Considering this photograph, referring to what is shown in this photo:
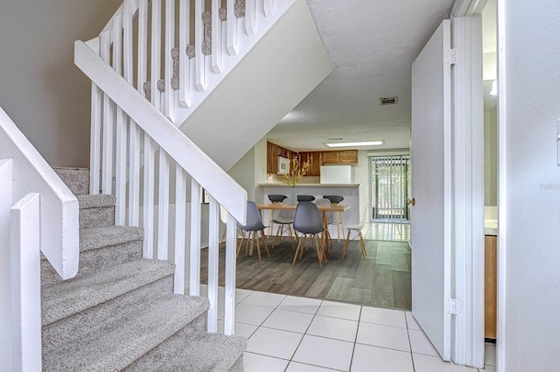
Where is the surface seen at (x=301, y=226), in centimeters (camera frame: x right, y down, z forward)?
(28, 54, 381)

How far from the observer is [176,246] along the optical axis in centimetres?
164

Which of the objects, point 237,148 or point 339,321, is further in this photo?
point 237,148

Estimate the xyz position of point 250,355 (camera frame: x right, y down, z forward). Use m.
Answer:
(-0.18, 1.03, 1.74)

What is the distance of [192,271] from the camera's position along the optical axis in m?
1.62

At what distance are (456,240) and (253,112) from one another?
172cm

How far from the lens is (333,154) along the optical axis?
778 cm

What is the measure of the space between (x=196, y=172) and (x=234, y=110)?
0.89 meters

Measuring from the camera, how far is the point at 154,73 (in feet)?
6.42

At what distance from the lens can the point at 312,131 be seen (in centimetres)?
530

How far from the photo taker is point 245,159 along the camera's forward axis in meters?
5.82

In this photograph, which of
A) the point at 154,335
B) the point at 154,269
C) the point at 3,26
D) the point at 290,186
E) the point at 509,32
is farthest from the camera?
the point at 290,186

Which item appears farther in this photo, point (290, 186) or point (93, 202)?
point (290, 186)

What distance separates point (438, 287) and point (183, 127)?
196cm

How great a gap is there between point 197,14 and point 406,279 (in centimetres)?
319

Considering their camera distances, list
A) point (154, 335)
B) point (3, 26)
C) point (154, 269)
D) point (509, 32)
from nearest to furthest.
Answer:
point (509, 32), point (154, 335), point (154, 269), point (3, 26)

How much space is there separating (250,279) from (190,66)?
2241 mm

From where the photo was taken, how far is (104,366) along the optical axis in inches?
38.6

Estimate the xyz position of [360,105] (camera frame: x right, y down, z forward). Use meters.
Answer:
(1.08, -1.08, 3.82)

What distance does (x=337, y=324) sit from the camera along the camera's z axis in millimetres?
2143

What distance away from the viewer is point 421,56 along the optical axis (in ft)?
6.78

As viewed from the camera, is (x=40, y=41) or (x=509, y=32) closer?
(x=509, y=32)

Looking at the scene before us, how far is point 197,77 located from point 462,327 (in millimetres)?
2208
